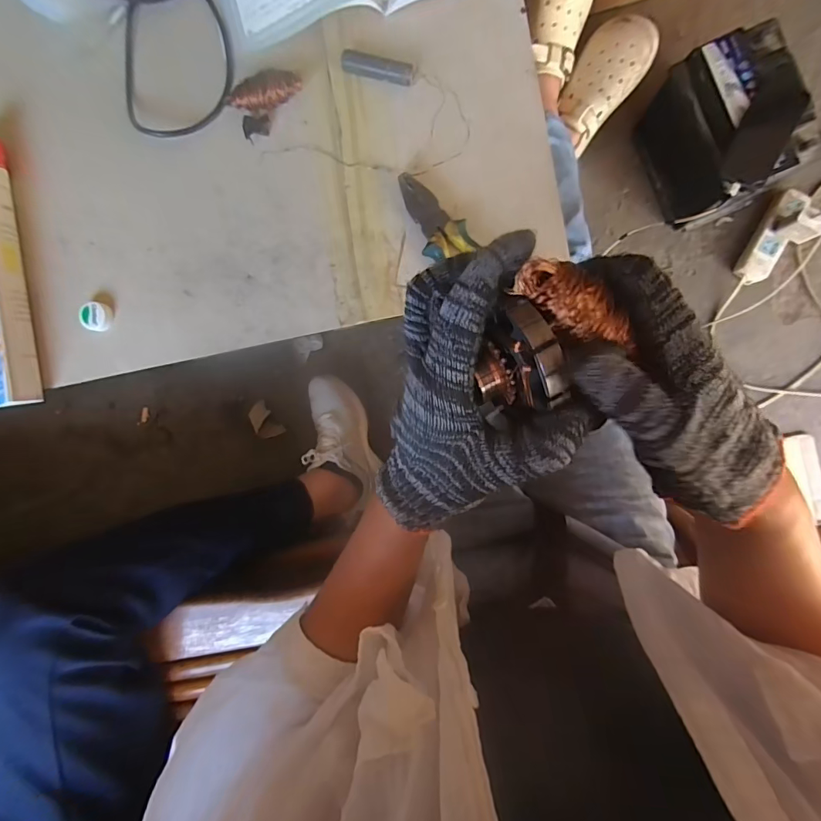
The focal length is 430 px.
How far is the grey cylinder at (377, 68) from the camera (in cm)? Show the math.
Endpoints: (341, 59), (414, 77)
Real size ≈ 7.6 cm
Size in the image = sqrt((414 - 341)^2 + (77 - 59)^2) = 75 px
Distance = focal length * real size / size in the image = 430 * 7.6 / 75 = 43.6 cm
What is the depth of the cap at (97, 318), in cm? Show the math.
Endpoints: (78, 315), (113, 315)
Real size ≈ 4.0 cm
Size in the image = 113 - 78 = 35 px
Distance = focal length * real size / size in the image = 430 * 4.0 / 35 = 49.1 cm
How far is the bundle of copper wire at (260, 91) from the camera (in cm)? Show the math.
Endpoints: (232, 107), (298, 75)
Real size ≈ 7.7 cm
Size in the image = sqrt((298 - 232)^2 + (107 - 75)^2) = 73 px
Distance = focal length * real size / size in the image = 430 * 7.7 / 73 = 45.4 cm
